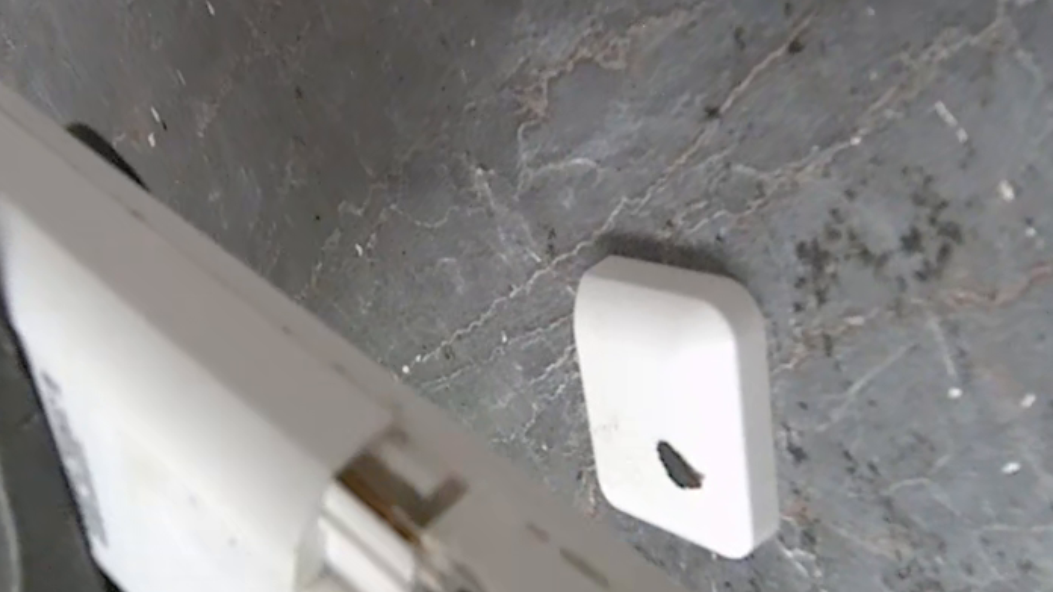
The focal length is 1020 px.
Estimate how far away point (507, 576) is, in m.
0.080
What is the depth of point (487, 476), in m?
0.085
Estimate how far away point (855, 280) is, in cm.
16.5
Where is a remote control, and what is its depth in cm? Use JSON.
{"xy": [191, 435], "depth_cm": 9.4}
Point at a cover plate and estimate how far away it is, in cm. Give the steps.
Location: (678, 394)
Edges: (666, 263), (686, 540)
Span in the image = sqrt((686 - 666)^2 + (540 - 263)^2) = 278 px
Actual span: about 5.3 cm
Depth = focal length * actual span / span in the image = 1020 * 5.3 / 278 = 19.4 cm
